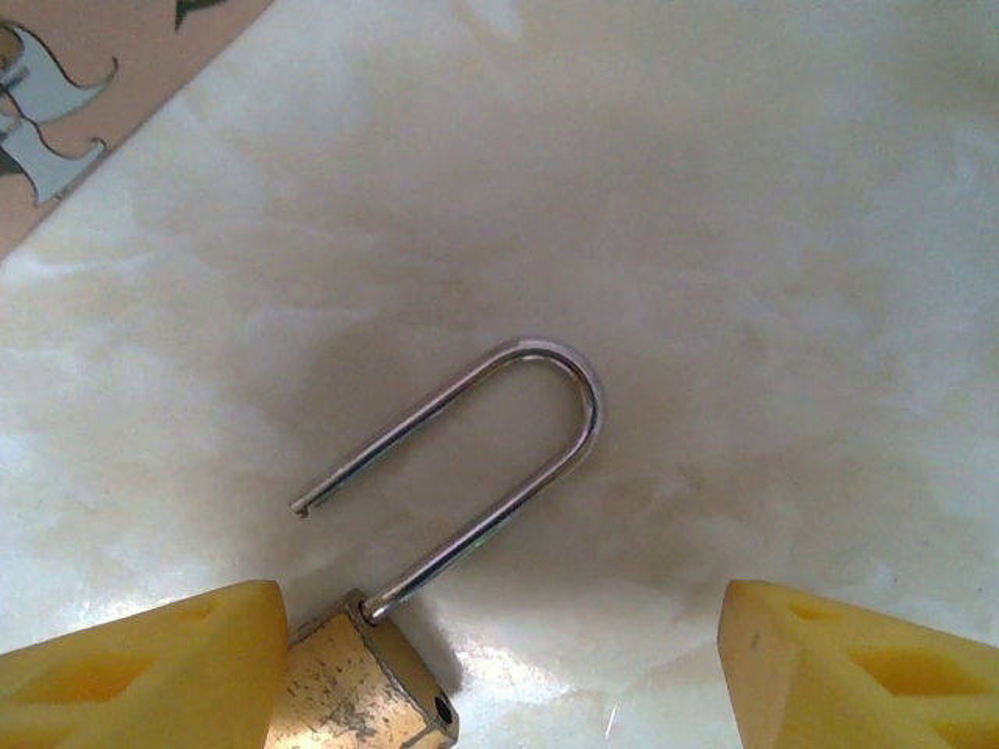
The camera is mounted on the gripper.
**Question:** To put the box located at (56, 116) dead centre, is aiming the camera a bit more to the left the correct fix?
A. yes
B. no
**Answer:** A. yes

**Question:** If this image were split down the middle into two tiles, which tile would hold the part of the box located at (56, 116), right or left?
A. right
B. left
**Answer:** B. left

